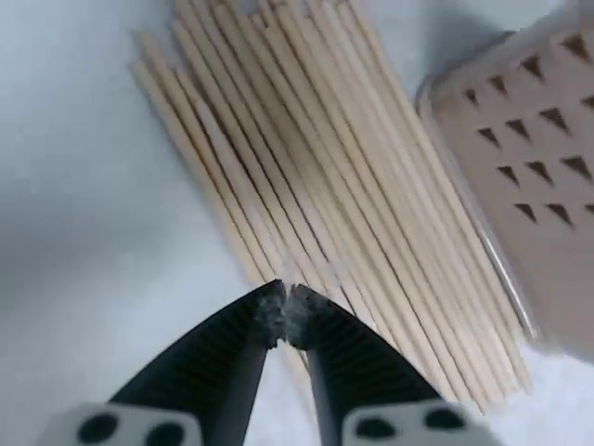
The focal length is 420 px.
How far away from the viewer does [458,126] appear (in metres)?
0.179

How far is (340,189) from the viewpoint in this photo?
177 mm

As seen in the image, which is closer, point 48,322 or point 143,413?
point 143,413

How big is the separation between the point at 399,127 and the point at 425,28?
0.045 metres

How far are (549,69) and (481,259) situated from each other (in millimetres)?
92

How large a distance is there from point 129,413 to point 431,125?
0.527 feet

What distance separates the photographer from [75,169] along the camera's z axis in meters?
0.158

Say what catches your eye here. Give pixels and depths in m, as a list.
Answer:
- chopsticks (306, 158): 0.174 m
- basket (529, 158): 0.153 m

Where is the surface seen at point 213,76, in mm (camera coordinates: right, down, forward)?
(-37, -58, 167)

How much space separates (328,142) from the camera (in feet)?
0.576

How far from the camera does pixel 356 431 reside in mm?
74

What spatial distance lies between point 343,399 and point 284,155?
0.109 metres

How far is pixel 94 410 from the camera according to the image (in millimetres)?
77

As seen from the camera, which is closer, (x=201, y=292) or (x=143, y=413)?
(x=143, y=413)

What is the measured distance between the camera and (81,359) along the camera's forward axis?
0.162 meters

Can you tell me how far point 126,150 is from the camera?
16.1 cm

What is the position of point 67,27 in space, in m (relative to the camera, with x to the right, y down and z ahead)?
(-0.089, -0.073, 0.155)
